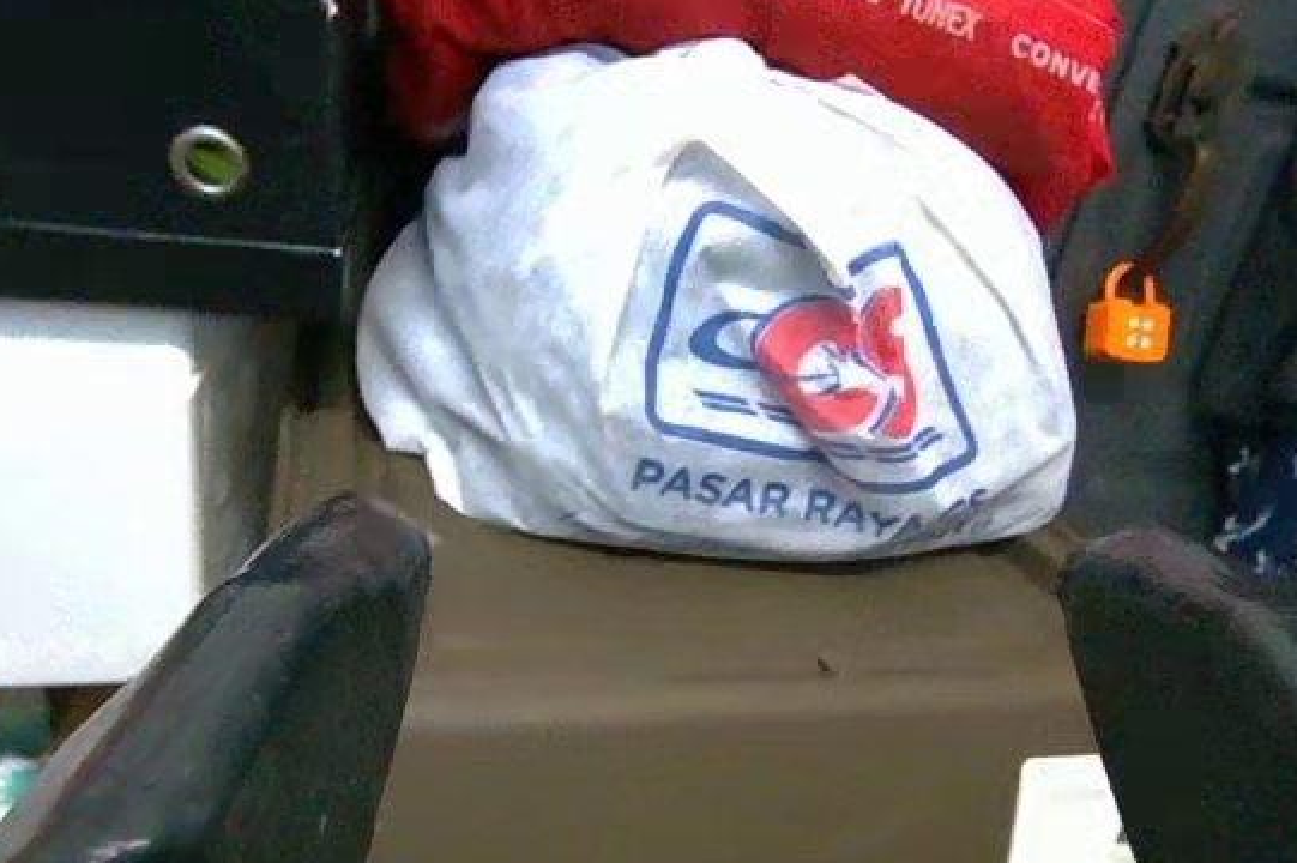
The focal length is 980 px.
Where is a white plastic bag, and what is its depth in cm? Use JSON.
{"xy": [715, 303], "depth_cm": 40.0}
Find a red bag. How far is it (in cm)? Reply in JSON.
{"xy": [991, 37], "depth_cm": 45.9}
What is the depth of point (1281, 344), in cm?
81.5
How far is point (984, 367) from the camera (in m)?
0.435
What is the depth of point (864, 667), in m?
0.350
